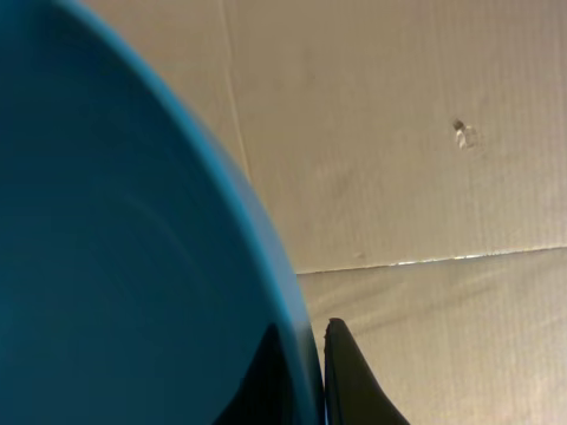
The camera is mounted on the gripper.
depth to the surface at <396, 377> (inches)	15
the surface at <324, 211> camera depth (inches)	15
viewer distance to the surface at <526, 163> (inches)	12
